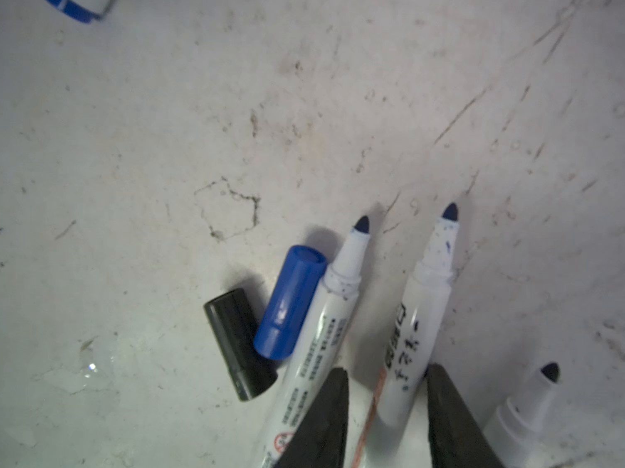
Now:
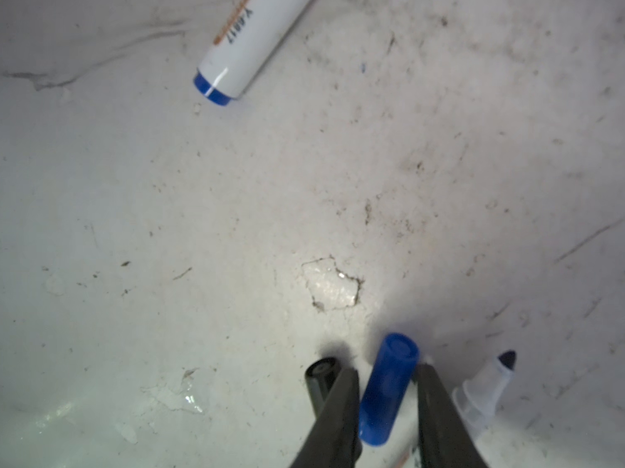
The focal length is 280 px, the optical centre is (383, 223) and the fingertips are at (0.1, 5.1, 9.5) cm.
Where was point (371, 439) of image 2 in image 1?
[273, 351]
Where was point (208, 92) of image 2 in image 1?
[61, 4]
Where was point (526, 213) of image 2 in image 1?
[402, 98]
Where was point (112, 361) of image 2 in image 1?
out of view
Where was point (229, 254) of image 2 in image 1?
[115, 196]
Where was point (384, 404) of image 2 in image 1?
[289, 313]
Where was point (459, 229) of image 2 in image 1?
[344, 126]
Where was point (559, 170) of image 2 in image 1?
[425, 50]
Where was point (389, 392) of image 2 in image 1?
[295, 300]
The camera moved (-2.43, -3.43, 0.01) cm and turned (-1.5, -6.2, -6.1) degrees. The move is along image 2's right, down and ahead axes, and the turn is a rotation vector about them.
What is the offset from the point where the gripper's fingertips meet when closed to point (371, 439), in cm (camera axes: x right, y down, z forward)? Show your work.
In image 1: (273, 351)
Lens distortion: small
With the camera's turn undone = (273, 351) rotated by (1.5, 6.2, 6.1) degrees = (296, 327)
Parallax in y = 327 - 439 = -112 px
Pixels from centre = 327 - 223 = 104 px
Depth = (focal length * move down - pixels from centre * move ahead) / parallax = (280 * (-3.43) - 104 * 0.01) / (-112) = (-960.4 - 1.04) / (-112) = -961.44 / (-112) = 8.6 cm
Right of the camera ≈ -0.4 cm
Down from the camera ≈ 6.2 cm
Offset = (right, down, depth) - fingertips = (-0.4, 6.2, 8.6) - (0.1, 5.1, 9.5) = (-0.5, 1.1, -0.9) cm
Between the fingers? yes
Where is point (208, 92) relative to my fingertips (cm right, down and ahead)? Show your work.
In image 1: (61, 4)
Lens distortion: small
With the camera's turn undone = (61, 4) rotated by (1.5, 6.2, 6.1) degrees = (140, -13)
Parallax in y = -13 - 92 = -105 px
Pixels from centre = -13 - 223 = -236 px
Depth = (focal length * move down - pixels from centre * move ahead) / parallax = (280 * (-3.43) - (-236) * 0.01) / (-105) = (-960.4 - (-2.36)) / (-105) = -958.04 / (-105) = 9.1 cm
Right of the camera ≈ -5.7 cm
Down from the camera ≈ -4.0 cm
Offset = (right, down, depth) - fingertips = (-5.7, -4.0, 9.1) - (0.1, 5.1, 9.5) = (-5.8, -9.1, -0.4) cm
Between the fingers? no
